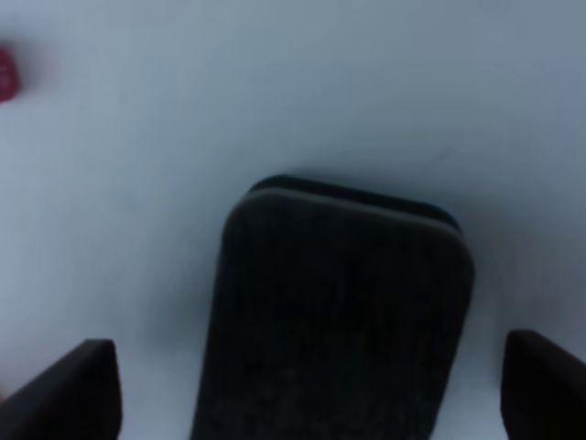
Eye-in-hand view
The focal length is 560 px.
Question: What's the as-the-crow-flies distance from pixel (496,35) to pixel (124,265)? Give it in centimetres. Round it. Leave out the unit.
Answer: 10

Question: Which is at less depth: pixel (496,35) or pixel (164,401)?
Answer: pixel (496,35)

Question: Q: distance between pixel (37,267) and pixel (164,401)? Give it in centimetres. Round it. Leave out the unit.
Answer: 5

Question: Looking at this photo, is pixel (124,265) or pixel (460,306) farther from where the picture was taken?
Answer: pixel (124,265)

